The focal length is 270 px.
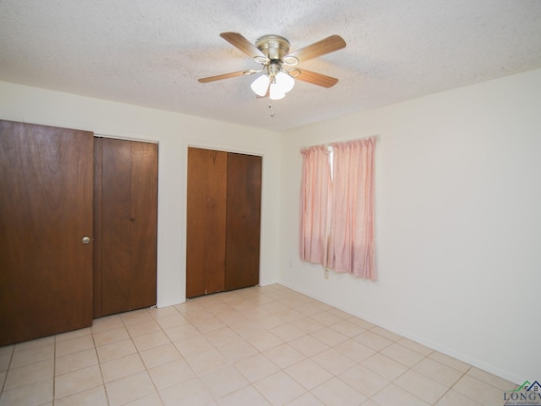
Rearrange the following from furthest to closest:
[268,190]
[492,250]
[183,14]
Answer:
1. [268,190]
2. [492,250]
3. [183,14]

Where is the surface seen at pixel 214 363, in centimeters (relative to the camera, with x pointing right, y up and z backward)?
(-47, -134, -223)

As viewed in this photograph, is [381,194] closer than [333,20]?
No

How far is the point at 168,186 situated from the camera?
330 cm

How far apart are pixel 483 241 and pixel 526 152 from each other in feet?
2.46

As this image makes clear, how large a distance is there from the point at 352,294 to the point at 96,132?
3452 millimetres

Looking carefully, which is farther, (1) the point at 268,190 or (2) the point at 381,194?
(1) the point at 268,190

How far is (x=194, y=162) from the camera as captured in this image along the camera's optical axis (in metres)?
3.53

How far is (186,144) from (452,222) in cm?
303

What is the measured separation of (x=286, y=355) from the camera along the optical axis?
7.86 feet

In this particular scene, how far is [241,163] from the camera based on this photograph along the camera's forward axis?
397cm

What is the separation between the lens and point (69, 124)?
107 inches

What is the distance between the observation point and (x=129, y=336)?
8.64 ft

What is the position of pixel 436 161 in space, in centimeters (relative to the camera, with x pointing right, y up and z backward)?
(157, 40, -257)

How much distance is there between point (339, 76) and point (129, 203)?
2608 millimetres

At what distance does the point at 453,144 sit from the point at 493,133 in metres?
0.29

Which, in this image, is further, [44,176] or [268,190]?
[268,190]

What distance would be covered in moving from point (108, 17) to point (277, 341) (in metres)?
2.82

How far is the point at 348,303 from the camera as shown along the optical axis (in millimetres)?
3323

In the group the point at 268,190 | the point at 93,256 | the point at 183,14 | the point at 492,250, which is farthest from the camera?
the point at 268,190

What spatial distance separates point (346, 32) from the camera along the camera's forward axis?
164 centimetres

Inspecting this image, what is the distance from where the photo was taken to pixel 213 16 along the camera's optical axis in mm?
1483

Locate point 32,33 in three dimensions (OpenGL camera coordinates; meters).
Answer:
(-1.50, 1.07, -1.66)
